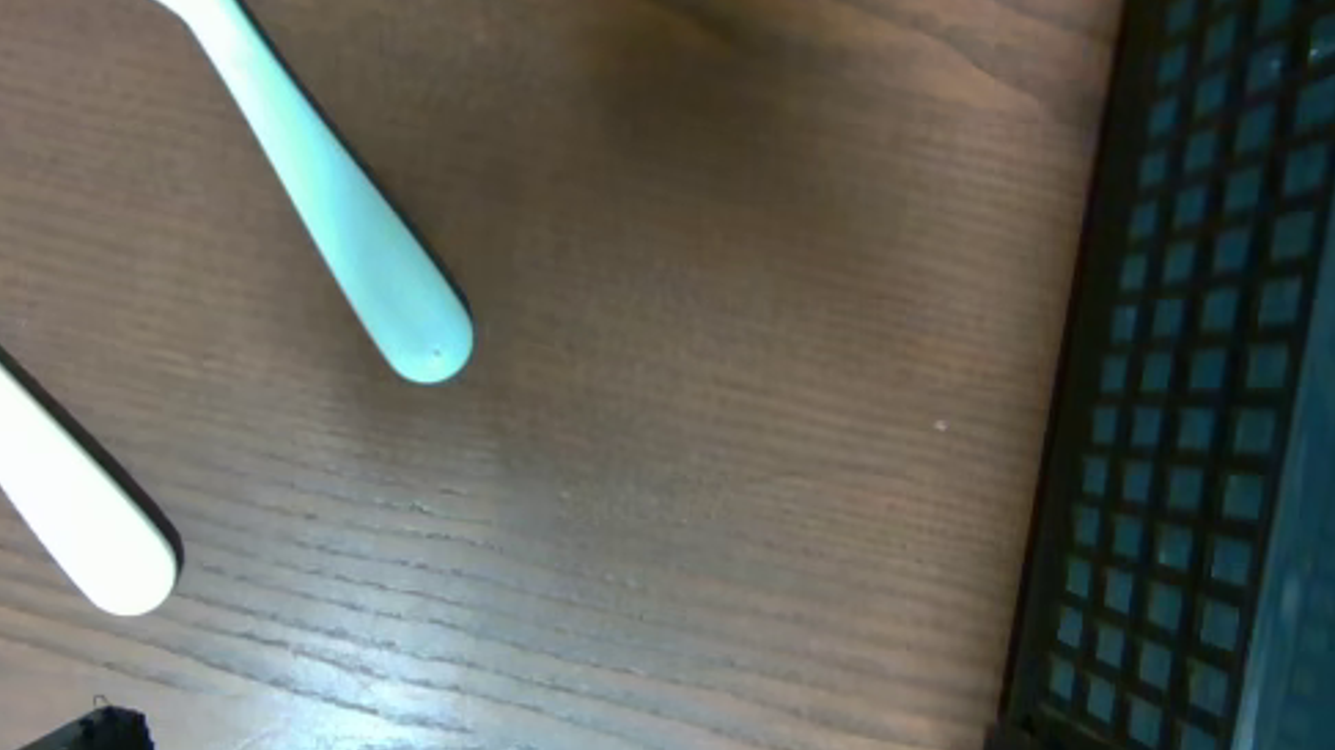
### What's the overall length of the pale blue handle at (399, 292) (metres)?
0.102 metres.

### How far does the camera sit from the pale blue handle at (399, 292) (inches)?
8.4 inches.

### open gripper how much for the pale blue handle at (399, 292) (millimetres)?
18 millimetres.

